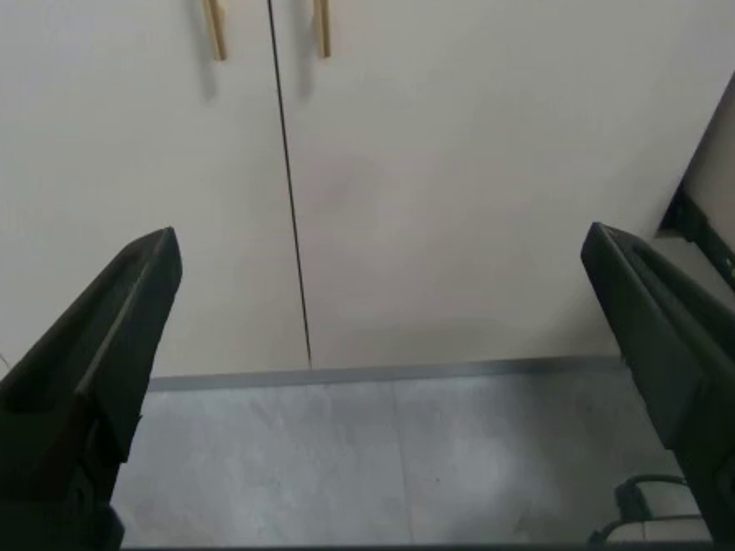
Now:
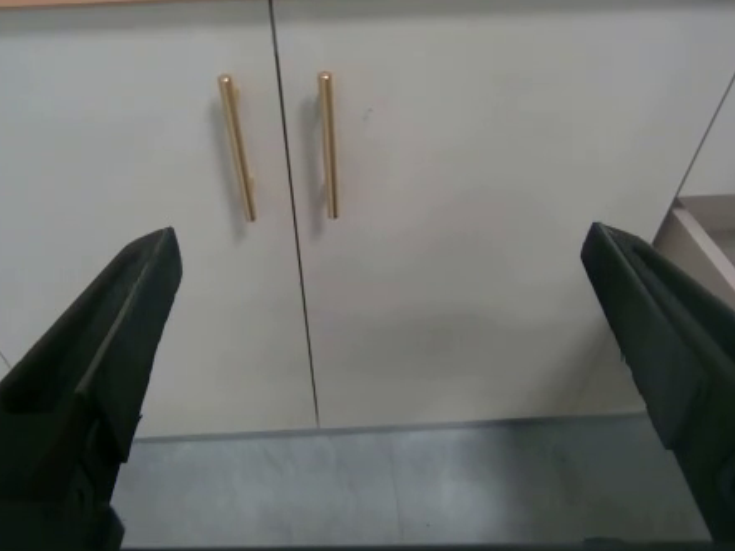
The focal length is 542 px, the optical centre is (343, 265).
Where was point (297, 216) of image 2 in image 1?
[280, 64]
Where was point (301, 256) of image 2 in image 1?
[285, 124]
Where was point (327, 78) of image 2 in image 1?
out of view
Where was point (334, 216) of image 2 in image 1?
[325, 56]
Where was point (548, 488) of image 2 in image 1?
[573, 440]
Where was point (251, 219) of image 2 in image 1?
[221, 58]
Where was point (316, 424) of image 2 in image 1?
[308, 365]
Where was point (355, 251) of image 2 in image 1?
[352, 118]
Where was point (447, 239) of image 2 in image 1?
[463, 103]
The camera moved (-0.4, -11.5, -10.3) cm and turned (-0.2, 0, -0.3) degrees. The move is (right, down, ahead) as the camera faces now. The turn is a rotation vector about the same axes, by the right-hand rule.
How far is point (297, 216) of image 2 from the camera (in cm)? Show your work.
In image 1: (280, 64)
Lens distortion: small
Corrected for the turn = (280, 64) rotated by (0.2, 0, 0.3) degrees = (281, 62)
Parallax in y = 62 - 216 = -154 px
Pixels from centre = 62 - 265 = -203 px
Depth = (focal length * move down - pixels from centre * move ahead) / parallax = (542 * (-11.5) - (-203) * (-10.3)) / (-154) = (-6233 - 2090.9) / (-154) = -8323.9 / (-154) = 54.1 cm
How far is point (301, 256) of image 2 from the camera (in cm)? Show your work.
In image 1: (285, 124)
Lens distortion: small
Corrected for the turn = (285, 124) rotated by (0.2, 0, 0.3) degrees = (286, 122)
Parallax in y = 122 - 256 = -134 px
Pixels from centre = 122 - 265 = -143 px
Depth = (focal length * move down - pixels from centre * move ahead) / parallax = (542 * (-11.5) - (-143) * (-10.3)) / (-134) = (-6233 - 1472.9) / (-134) = -7705.9 / (-134) = 57.5 cm
